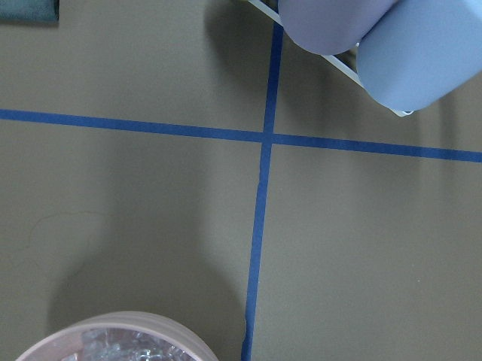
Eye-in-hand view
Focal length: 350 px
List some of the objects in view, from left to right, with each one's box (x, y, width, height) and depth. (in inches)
- white plastic bowl: [17, 311, 201, 50]; 11.7 in
- white wire rack: [249, 0, 164, 117]; 13.0 in
- light blue cup: [357, 0, 125, 111]; 8.6 in

